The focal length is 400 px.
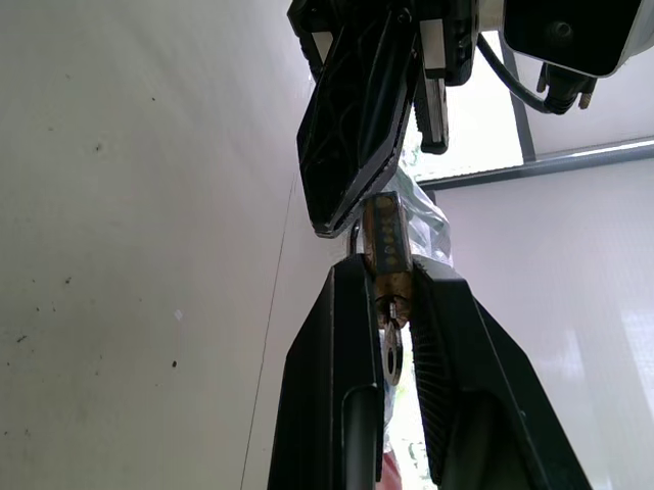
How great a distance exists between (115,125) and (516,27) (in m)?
0.19

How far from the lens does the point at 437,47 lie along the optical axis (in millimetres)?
127

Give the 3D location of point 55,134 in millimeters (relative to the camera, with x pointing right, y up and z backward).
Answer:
(-117, 49, -175)

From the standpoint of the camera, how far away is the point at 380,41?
108 mm

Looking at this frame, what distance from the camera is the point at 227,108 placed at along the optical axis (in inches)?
12.99

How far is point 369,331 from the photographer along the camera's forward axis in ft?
0.23

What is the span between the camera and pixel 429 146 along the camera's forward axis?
0.18 meters

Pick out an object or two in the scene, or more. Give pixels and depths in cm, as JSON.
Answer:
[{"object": "key", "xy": [391, 352], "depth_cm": 9.5}]

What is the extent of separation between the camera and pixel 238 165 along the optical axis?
1.088ft

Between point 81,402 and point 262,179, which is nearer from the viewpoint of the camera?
point 81,402

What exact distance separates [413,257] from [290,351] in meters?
0.04

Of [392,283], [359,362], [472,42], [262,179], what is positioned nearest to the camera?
[359,362]

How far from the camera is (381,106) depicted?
0.11 metres

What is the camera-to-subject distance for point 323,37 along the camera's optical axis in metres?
0.13

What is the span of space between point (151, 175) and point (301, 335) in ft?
0.63

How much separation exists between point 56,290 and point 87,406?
0.170 feet

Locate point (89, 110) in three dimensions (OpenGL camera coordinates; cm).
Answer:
(-11.4, 6.6, -19.5)

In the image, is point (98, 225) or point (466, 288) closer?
point (466, 288)
